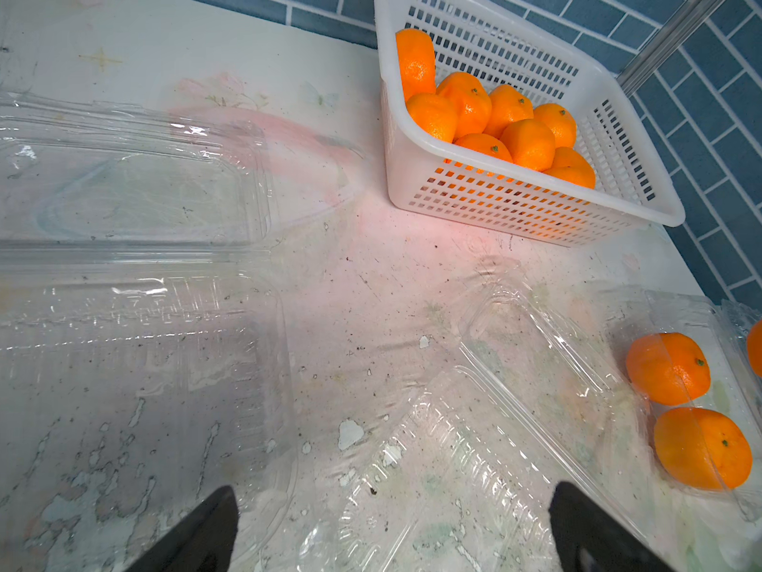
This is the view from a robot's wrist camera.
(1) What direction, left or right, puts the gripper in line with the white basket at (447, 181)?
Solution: right
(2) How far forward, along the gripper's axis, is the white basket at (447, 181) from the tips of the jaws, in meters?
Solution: about 0.242 m
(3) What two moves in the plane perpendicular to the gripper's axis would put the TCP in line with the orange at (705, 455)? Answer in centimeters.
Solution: right by 29.0 cm / down by 16.3 cm
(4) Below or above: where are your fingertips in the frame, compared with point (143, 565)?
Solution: above
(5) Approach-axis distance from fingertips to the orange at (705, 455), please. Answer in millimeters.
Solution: about 144 mm
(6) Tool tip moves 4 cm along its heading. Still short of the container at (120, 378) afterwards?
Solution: yes
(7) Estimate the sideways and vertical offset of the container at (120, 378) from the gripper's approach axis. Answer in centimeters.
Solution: left by 17.1 cm / down by 4.1 cm
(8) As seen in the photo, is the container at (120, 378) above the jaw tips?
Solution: yes
